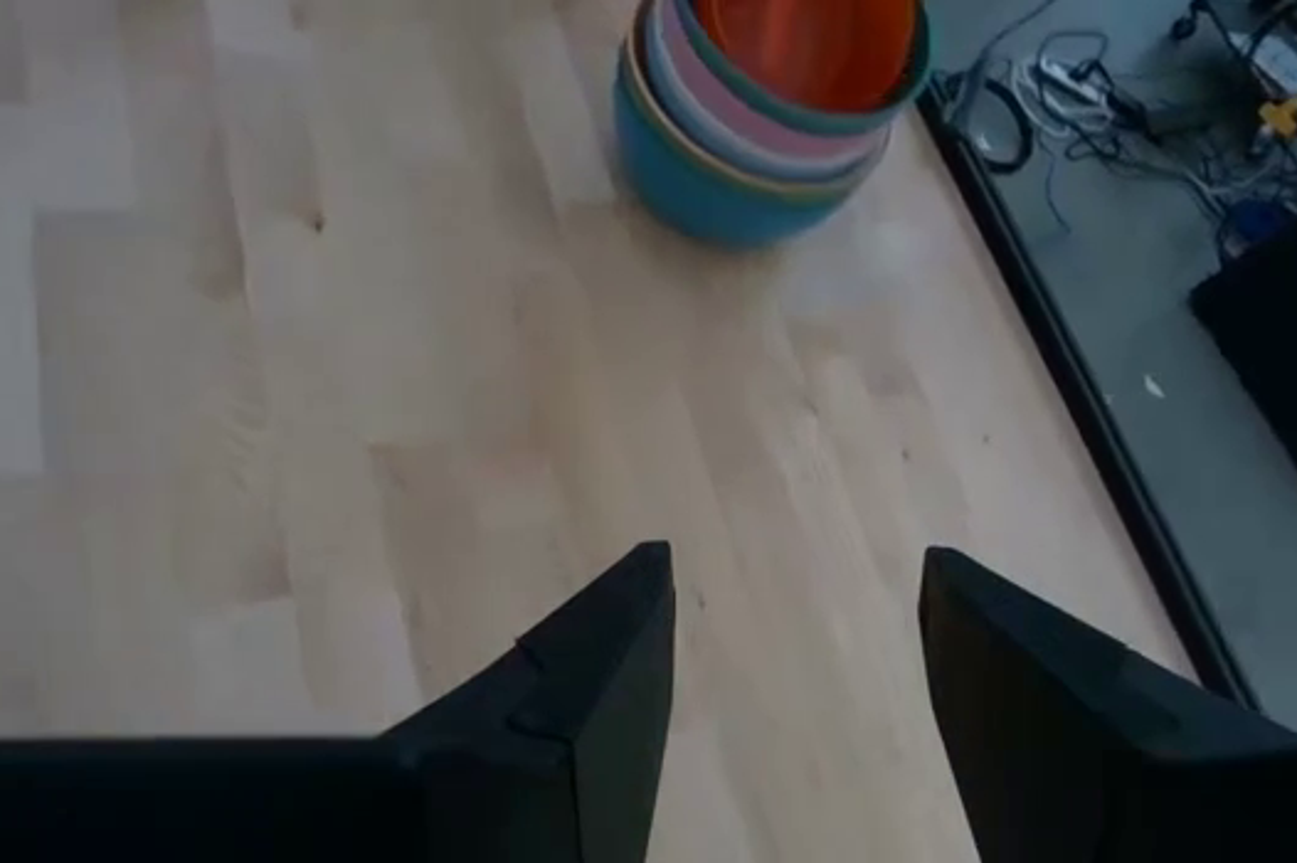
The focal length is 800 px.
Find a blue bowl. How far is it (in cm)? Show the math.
Position in the image: (716, 208)
Opposite edges: (614, 109), (796, 233)
Apparent span = √((796 − 614)² + (233 − 109)²) = 220 px
Actual span ≈ 13.3 cm
Depth = focal length × actual span ÷ apparent span = 800 × 13.3 ÷ 220 = 48.4 cm
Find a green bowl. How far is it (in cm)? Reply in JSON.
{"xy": [802, 119], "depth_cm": 42.1}
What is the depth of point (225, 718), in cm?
32.8
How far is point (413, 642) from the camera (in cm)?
36.6
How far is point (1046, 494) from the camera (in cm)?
55.3
